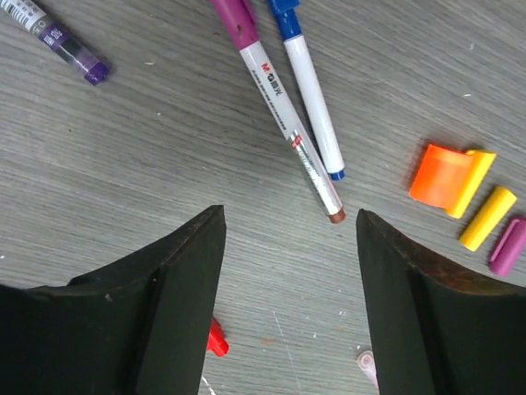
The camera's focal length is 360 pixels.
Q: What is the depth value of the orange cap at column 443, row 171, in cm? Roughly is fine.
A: 19
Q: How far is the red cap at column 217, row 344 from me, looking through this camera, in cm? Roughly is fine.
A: 20
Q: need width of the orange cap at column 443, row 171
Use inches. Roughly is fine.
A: 1
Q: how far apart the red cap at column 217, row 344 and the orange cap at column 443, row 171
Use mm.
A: 157
